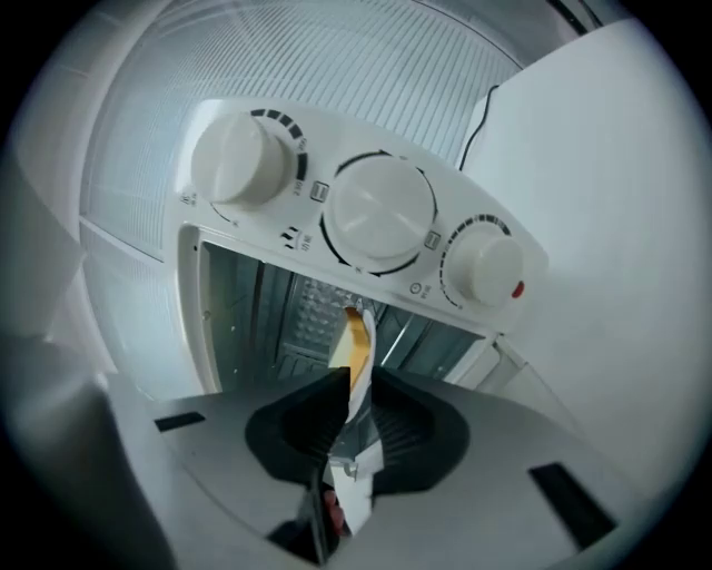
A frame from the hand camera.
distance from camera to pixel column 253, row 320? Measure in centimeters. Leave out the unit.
17.4
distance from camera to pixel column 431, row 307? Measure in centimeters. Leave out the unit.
9.5
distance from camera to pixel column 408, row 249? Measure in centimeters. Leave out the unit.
6.1
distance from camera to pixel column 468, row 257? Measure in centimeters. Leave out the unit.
7.1
